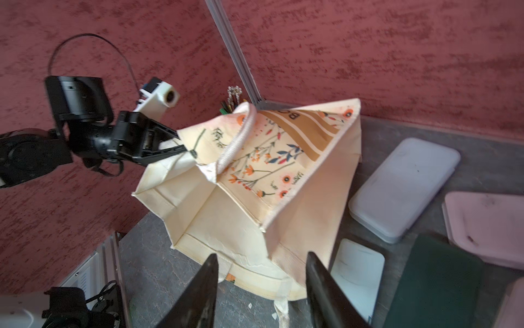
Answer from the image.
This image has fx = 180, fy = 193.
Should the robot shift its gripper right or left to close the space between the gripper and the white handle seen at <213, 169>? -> left
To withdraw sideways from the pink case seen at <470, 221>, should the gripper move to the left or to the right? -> left
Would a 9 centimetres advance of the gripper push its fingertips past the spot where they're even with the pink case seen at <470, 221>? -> no
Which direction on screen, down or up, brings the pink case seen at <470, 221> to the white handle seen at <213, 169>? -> up
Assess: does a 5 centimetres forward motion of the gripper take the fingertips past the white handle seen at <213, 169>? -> no
